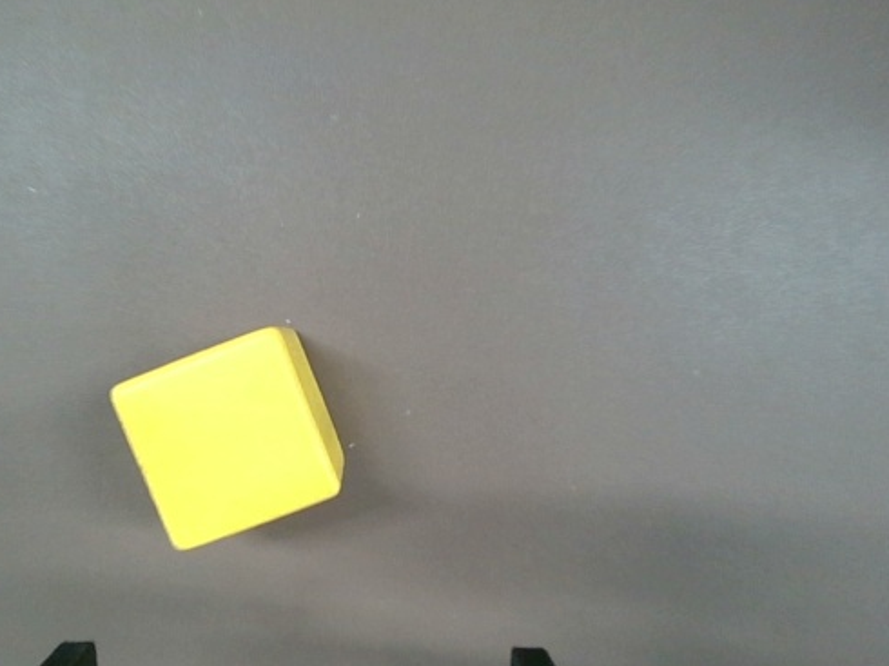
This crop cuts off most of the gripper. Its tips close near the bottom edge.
Operator: How far is the yellow block seen at (229,429) from the end of the gripper fingers? (Unit: cm)
Robot: approx 6.5 cm
